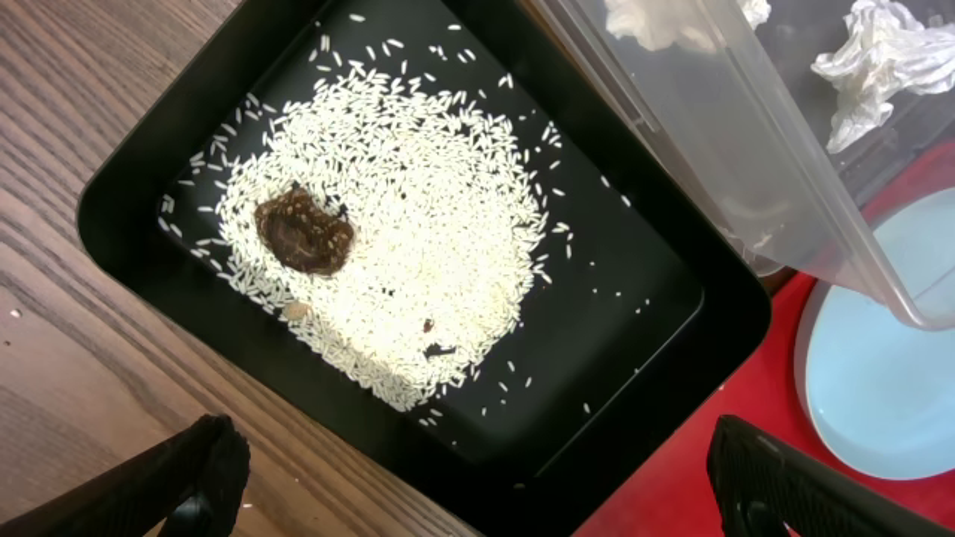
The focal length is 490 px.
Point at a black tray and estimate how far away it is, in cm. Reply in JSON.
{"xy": [523, 467], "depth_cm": 28.5}
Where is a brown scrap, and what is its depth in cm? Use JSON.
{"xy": [306, 236], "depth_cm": 22.1}
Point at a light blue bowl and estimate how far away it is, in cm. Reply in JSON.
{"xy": [873, 364], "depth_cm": 30.6}
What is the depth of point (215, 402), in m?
0.247
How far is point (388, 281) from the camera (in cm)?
24.2
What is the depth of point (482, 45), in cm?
22.5
